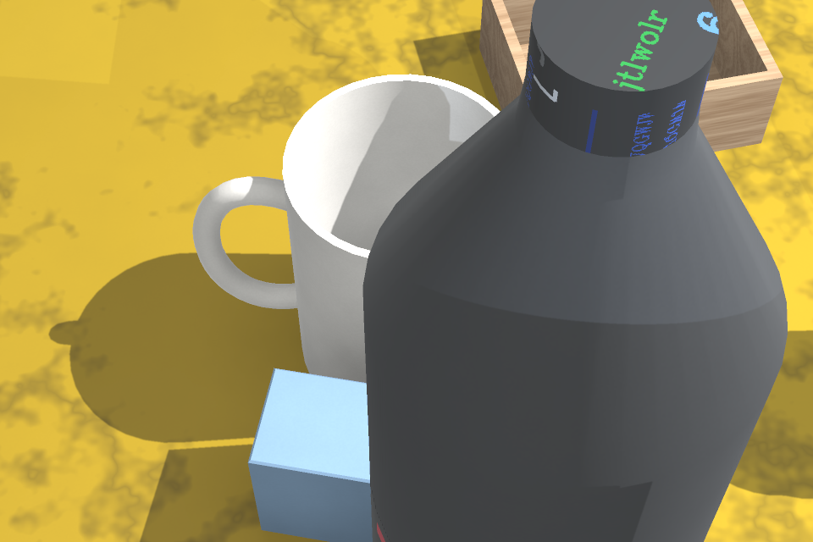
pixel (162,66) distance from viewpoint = 0.64 meters
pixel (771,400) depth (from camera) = 0.54 meters
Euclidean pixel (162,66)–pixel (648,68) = 0.45 meters
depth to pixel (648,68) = 0.21 meters
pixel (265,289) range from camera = 0.53 meters
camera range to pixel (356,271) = 0.45 meters
